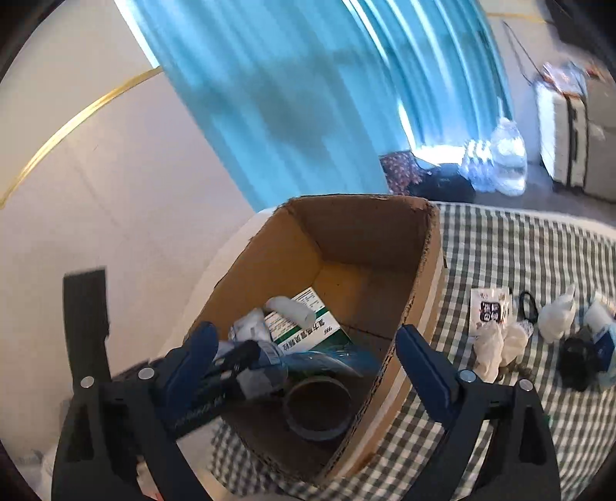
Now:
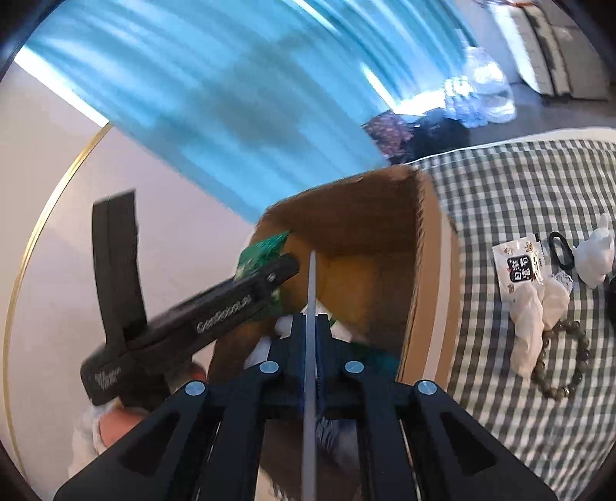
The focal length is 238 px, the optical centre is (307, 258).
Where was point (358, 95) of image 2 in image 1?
[385, 127]
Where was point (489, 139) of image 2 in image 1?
[492, 204]
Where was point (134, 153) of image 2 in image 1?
[172, 104]
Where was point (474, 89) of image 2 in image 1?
[493, 157]
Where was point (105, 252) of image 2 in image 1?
moved
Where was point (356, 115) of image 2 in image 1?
[377, 145]
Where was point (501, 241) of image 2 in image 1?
[479, 286]
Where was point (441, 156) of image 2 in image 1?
[448, 205]
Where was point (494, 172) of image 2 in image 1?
[490, 231]
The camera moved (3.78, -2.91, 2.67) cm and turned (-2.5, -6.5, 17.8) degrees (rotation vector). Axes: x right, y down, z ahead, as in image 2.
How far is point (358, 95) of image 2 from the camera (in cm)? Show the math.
In image 1: (385, 127)
Lens distortion: too large to triangulate
Depth ≈ 127.2 cm
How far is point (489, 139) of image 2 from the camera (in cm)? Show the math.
In image 1: (492, 204)
Lens distortion: too large to triangulate
Depth ≈ 85.1 cm
